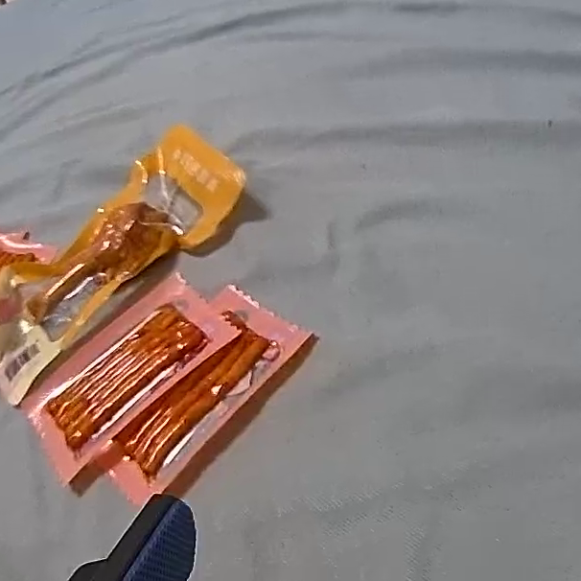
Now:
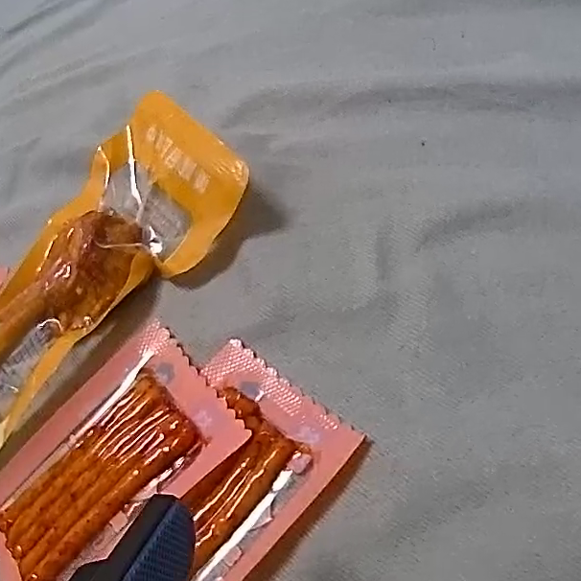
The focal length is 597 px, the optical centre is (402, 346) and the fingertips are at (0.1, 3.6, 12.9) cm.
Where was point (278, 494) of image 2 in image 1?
[256, 371]
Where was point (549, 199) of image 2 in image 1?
[445, 201]
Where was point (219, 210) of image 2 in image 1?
[223, 203]
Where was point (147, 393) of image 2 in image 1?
[169, 315]
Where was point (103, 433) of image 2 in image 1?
[136, 341]
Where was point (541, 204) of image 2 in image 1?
[438, 203]
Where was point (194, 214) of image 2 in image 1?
[205, 207]
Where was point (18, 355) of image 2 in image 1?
[73, 296]
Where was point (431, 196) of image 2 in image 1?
[366, 198]
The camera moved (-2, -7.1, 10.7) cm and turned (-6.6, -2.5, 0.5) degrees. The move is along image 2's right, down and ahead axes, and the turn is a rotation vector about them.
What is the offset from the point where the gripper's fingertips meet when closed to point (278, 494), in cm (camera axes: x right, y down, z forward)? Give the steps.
In image 1: (256, 371)
Lens distortion: small
With the camera's turn undone = (256, 371) rotated by (6.6, 2.5, -0.5) degrees = (283, 303)
Disparity in y = 303 - 494 = -191 px
Pixels from centre = 303 - 346 = -43 px
Depth = (focal length × move down - pixels from centre × move ahead) / disparity = (597 × (-7.1) - (-43) × 10.7) / (-191) = (-4238.7 - (-460.1)) / (-191) = -3778.6 / (-191) = 19.8 cm
Right of the camera ≈ -4.3 cm
Down from the camera ≈ 5.1 cm
From the fingertips = (right, down, depth) - fingertips = (-4.3, 5.1, 19.8) - (0.1, 3.6, 12.9) = (-4.4, 1.5, 6.9) cm
Between the fingers? no
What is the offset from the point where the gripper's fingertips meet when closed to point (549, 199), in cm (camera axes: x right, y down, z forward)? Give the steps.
In image 1: (445, 201)
Lens distortion: small
With the camera's turn undone = (445, 201) rotated by (6.6, 2.5, -0.5) degrees = (472, 124)
Disparity in x = 472 - 549 = -77 px
Pixels from centre = 472 - 402 = 70 px
Depth = (focal length × move right - pixels from centre × move ahead) / disparity = (597 × (-2) - 70 × 10.7) / (-77) = (-1194 - 749) / (-77) = -1943 / (-77) = 25.2 cm
Right of the camera ≈ 6.5 cm
Down from the camera ≈ -6.5 cm
From the fingertips = (right, down, depth) - fingertips = (6.5, -6.5, 25.2) - (0.1, 3.6, 12.9) = (6.4, -10.1, 12.3) cm
Between the fingers? no
